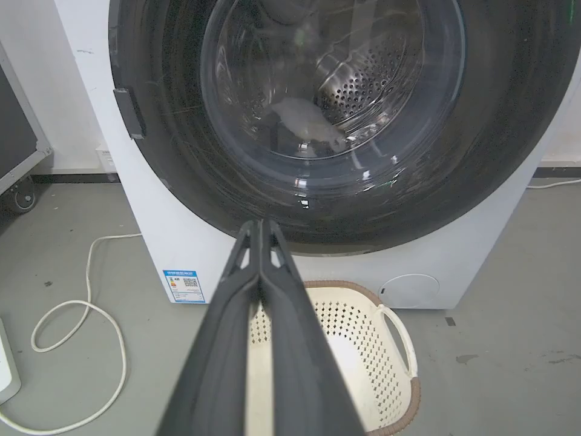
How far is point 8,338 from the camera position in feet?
2.00

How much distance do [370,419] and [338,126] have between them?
0.46 m

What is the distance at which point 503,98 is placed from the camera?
12.63 inches

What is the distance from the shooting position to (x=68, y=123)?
0.96m

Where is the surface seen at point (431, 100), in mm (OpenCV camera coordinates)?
(172, -144, 371)

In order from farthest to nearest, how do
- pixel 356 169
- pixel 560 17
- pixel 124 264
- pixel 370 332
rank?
1. pixel 124 264
2. pixel 370 332
3. pixel 356 169
4. pixel 560 17

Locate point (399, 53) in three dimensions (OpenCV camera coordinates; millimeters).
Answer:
(130, -197, 355)

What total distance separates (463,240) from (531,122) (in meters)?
0.23

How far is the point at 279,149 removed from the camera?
1.448 feet

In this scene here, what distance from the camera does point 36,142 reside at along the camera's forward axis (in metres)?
0.95

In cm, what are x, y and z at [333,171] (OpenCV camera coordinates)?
(6.5, -7.0, 45.2)

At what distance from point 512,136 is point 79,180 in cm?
133.8

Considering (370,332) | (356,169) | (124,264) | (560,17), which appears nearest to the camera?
(560,17)

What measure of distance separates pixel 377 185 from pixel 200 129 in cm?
25.2

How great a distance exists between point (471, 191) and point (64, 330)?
2.727 feet

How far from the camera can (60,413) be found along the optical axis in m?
0.50

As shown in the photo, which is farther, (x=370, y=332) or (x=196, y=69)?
(x=370, y=332)

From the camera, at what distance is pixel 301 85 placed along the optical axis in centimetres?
39.0

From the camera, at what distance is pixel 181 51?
0.32 metres

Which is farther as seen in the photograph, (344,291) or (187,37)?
(344,291)

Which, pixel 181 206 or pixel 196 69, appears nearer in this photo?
pixel 196 69

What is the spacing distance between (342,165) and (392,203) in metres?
0.09

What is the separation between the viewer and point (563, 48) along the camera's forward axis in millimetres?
283
